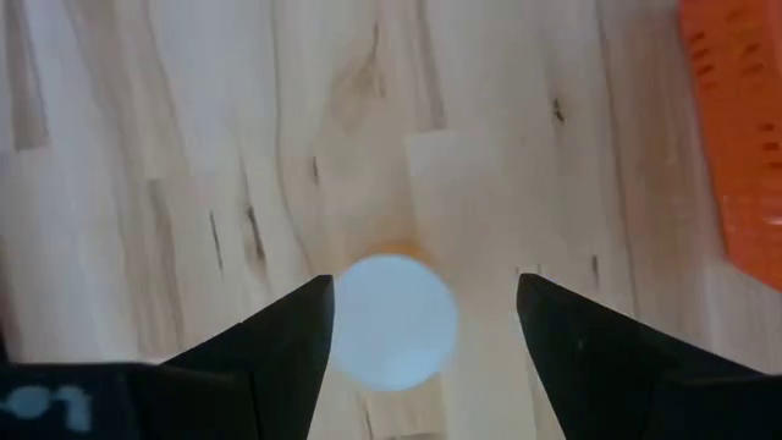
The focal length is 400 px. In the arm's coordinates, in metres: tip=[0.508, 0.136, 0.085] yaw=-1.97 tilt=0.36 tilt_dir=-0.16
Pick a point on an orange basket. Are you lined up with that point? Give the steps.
Orange basket: pixel (731, 28)
Spot straight below the gripper: (430, 283)
Gap right in the picture ≈ 0.111 m
Gap up in the picture ≈ 0.091 m
Picture right, in the arm's axes = (cos(yaw), sin(yaw)) = (cos(-1.97), sin(-1.97)) = (-0.389, -0.921)
Picture up, in the arm's axes = (-sin(yaw), cos(yaw)) = (0.921, -0.389)
Move = gap right × picture right + gap up × picture up = 0.111 × (-0.389, -0.921) + 0.091 × (0.921, -0.389) = (0.041, -0.138) m
Goal = tip + move = (0.508, 0.136) + (0.041, -0.138) = (0.549, -0.002) m
Length of the move = √(0.041² + (-0.138)²) = 0.144 m
Lined up (within 0.02 m)? 0.144 ≥ 0.02, so no
